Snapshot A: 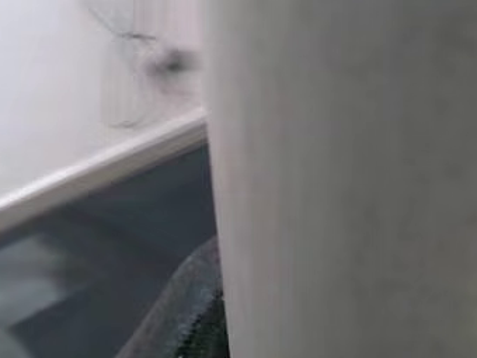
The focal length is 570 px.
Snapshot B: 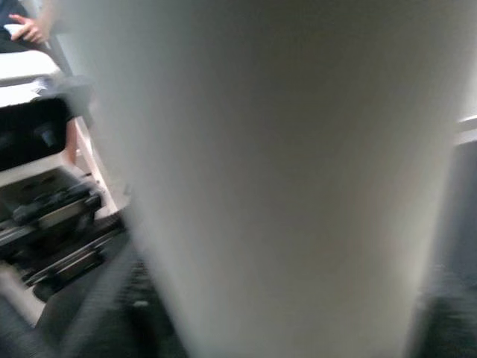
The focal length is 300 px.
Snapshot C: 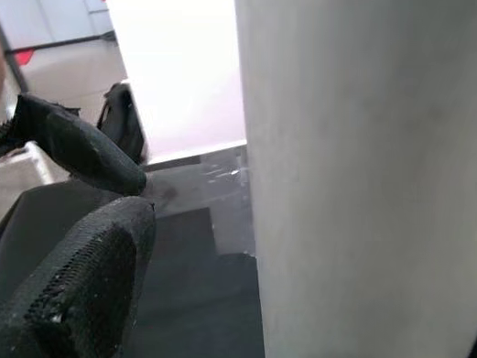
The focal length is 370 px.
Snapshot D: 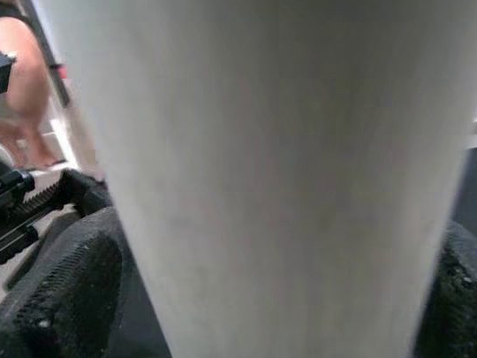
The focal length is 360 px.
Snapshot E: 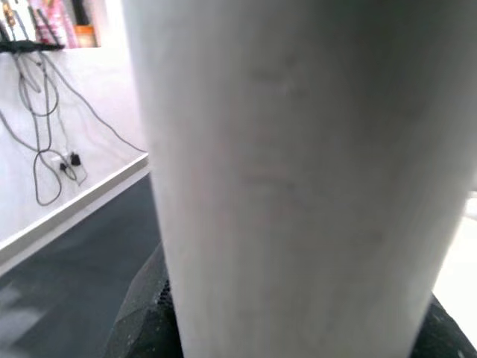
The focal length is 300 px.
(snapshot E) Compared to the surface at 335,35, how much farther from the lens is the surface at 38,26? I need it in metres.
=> 0.944 meters
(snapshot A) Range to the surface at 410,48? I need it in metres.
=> 0.040 meters
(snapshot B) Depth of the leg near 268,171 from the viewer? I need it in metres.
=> 0.048 meters
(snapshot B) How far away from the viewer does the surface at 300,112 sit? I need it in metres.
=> 0.044 meters
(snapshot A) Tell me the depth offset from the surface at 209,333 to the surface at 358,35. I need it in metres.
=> -0.020 meters
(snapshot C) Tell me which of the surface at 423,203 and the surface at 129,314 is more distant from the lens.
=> the surface at 129,314
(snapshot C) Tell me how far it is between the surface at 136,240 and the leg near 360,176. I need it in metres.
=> 0.057 meters
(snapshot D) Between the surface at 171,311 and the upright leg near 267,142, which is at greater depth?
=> the surface at 171,311
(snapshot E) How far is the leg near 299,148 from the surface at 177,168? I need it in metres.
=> 0.022 meters
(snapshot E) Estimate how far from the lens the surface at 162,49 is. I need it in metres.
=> 0.049 meters
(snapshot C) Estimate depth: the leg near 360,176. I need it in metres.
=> 0.038 meters
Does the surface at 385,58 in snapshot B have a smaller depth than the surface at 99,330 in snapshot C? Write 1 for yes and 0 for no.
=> 1
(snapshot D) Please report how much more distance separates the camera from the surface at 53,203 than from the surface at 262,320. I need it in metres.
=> 0.154 meters
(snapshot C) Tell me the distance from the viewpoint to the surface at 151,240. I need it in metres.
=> 0.089 meters
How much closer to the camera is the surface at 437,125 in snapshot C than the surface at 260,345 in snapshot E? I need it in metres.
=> 0.026 meters
